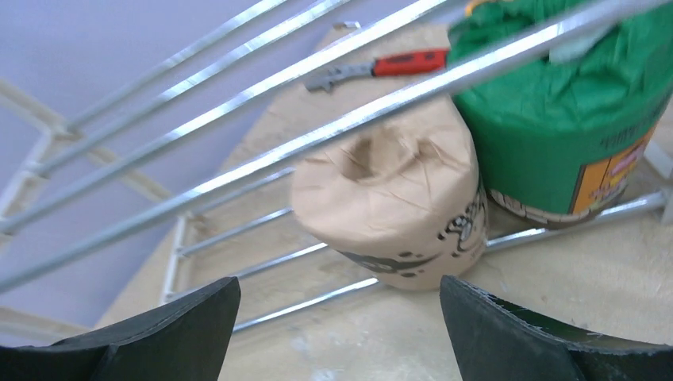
If I put my fingers on the left side of the tan-wrapped roll located at (x=389, y=200), from the camera's view, are they between the tan-wrapped roll located at (x=389, y=200) and the green roll located at (x=562, y=118)?
Answer: no
If the picture were gradually cropped from its right side, which of the tan-wrapped roll located at (x=389, y=200) or the green roll located at (x=562, y=118) would survive longer?
Answer: the tan-wrapped roll
